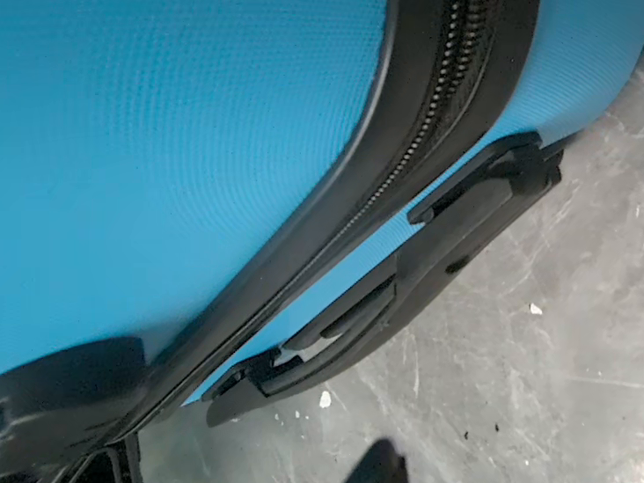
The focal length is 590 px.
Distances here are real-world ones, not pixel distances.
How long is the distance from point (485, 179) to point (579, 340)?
0.09 m

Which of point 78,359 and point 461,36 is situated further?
point 78,359

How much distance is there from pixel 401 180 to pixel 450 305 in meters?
0.16

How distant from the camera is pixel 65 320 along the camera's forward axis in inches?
4.82

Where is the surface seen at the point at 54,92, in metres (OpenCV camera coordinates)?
(-0.031, -0.018, 0.088)

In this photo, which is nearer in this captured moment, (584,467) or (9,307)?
(9,307)

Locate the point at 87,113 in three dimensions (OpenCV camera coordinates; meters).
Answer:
(-0.028, -0.016, 0.091)

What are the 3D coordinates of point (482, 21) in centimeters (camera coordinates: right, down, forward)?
(2.9, -3.8, 10.3)

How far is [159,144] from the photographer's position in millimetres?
97

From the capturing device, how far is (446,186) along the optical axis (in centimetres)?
15.6

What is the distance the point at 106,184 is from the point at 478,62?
0.207ft

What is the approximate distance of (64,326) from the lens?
12.4 centimetres

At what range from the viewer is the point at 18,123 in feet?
0.29

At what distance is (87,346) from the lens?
0.436ft

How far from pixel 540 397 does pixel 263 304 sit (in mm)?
143

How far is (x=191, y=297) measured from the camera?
0.441 ft

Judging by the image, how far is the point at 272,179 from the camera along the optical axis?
110 mm

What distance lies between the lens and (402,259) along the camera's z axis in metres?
0.19

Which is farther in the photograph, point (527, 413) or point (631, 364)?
point (527, 413)

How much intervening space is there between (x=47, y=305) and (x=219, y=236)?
0.03 m

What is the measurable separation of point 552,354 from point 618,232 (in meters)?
0.06

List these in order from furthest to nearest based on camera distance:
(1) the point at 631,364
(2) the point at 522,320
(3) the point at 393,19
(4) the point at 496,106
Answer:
(2) the point at 522,320, (1) the point at 631,364, (4) the point at 496,106, (3) the point at 393,19

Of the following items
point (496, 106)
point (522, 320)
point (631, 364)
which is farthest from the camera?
point (522, 320)
